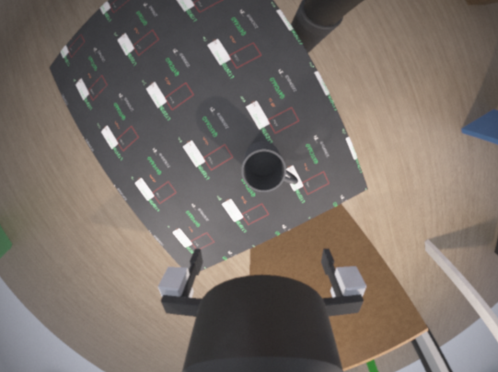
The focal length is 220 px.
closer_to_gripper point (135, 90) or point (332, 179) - point (332, 179)
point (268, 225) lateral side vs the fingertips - right
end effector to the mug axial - 322 millimetres
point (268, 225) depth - 523 millimetres
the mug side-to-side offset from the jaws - right 8 millimetres
